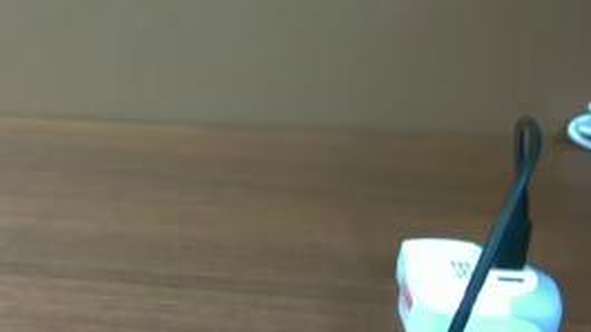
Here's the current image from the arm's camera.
the point at (x=103, y=284) camera depth = 41.9 centimetres
farther from viewpoint the point at (x=264, y=255) vs the point at (x=438, y=36) = the point at (x=438, y=36)
distance camera to the point at (x=286, y=181) = 56.0 centimetres
the point at (x=152, y=301)-the point at (x=7, y=119) closer to camera = the point at (x=152, y=301)
camera range to the point at (x=344, y=132) = 64.8 centimetres
Euclidean distance the point at (x=103, y=284) to the point at (x=344, y=132) = 29.3 centimetres
